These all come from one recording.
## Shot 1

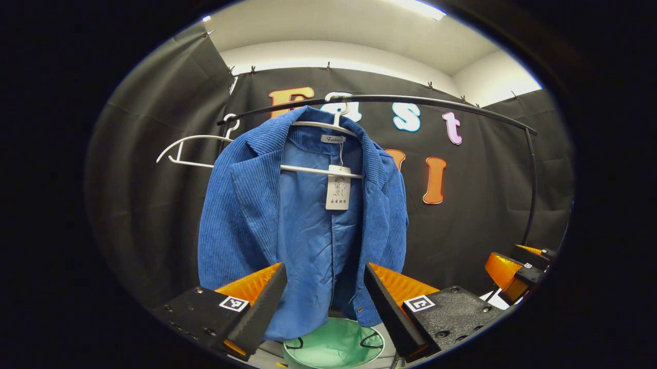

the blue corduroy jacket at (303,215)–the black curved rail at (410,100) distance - 12.9 in
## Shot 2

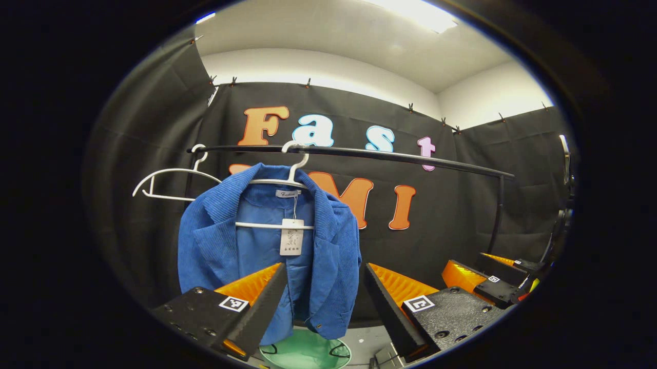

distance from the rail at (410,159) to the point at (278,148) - 10.4 in
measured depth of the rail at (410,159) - 10.6 in
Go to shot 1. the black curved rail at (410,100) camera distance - 9.7 in
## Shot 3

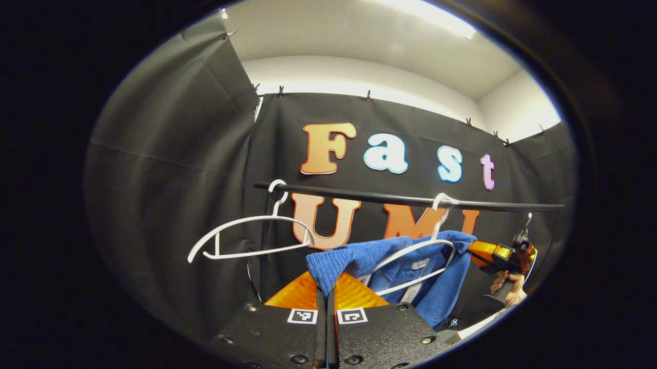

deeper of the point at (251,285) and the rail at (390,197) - the point at (251,285)
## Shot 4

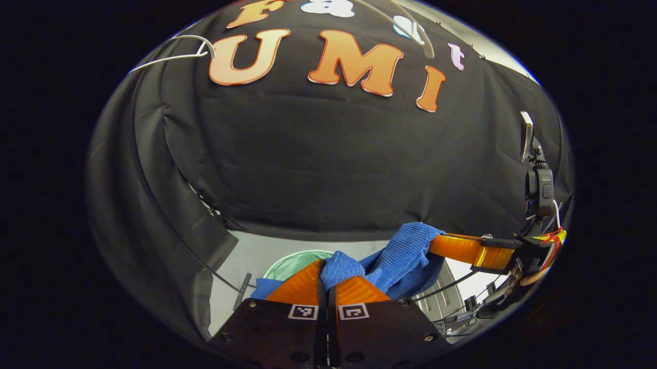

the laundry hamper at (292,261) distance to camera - 21.4 in
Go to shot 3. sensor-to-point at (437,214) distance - 26.4 in
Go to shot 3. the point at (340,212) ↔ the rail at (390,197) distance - 18.5 in
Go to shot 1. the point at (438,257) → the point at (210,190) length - 45.5 in
